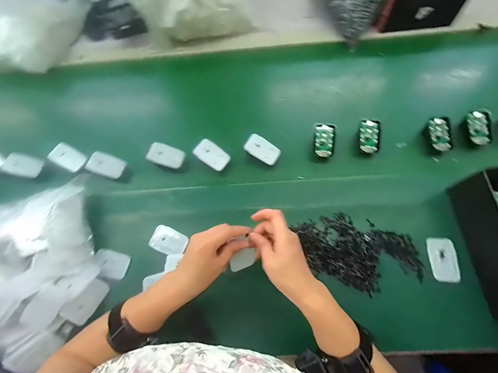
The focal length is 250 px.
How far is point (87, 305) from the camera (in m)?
0.406
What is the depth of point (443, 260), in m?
0.430
